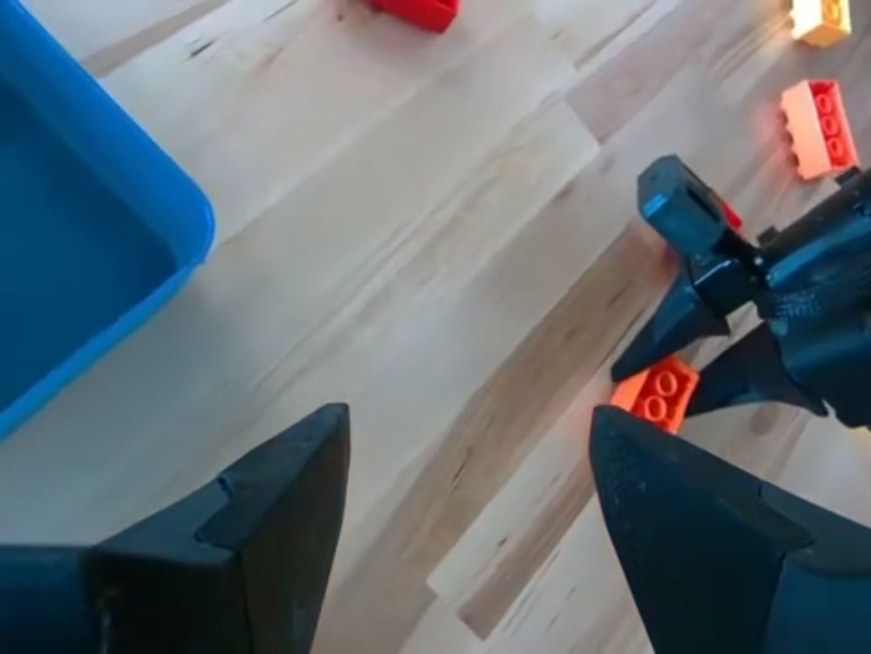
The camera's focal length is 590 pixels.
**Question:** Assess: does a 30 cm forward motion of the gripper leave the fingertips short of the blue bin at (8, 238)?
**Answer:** No.

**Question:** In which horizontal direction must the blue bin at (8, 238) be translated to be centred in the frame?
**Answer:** Right.

